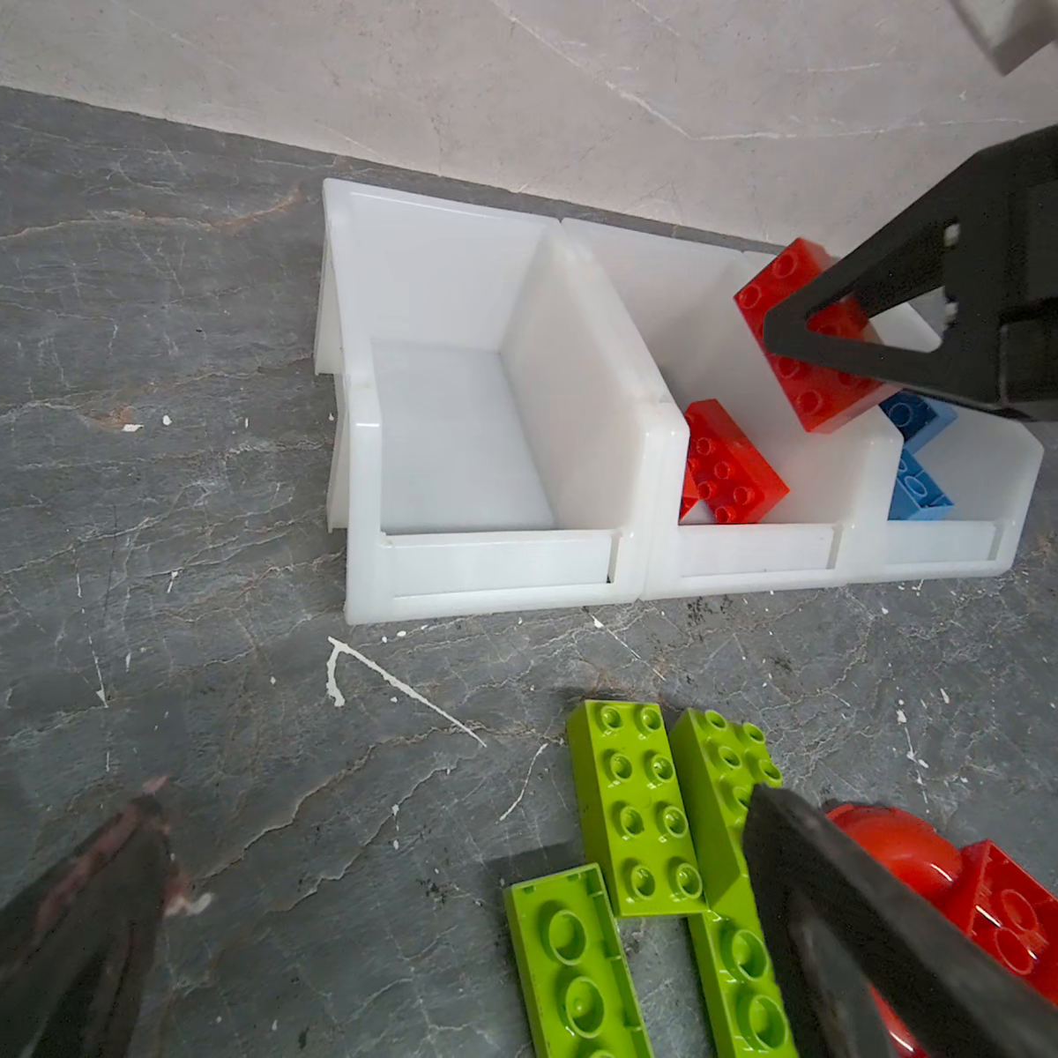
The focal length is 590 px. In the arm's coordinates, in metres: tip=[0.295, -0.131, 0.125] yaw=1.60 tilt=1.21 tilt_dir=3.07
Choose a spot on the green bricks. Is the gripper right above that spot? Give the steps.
Green bricks: at (631, 805)
Spot straight below the gripper: (363, 950)
Offset right in the image ~ 0.085 m
Offset up in the image ~ 0.038 m
Image right, in the arm's axes = (cos(yaw), sin(yaw)) = (cos(1.60), sin(1.60)) = (-0.029, 1.000)
Image up, in the arm's axes = (-sin(yaw), cos(yaw)) = (-1.000, -0.029)
Move = offset right * image right + offset up * image up = 0.085 * (-0.029, 1.000) + 0.038 * (-1.000, -0.029) = (-0.040, 0.084) m
Target = tip + move = (0.295, -0.131) + (-0.040, 0.084) = (0.255, -0.047) m
Length of the move = sqrt((-0.040)**2 + 0.084**2) = 0.093 m
Lined up (within 0.02 m)? 0.093 >= 0.02, so no
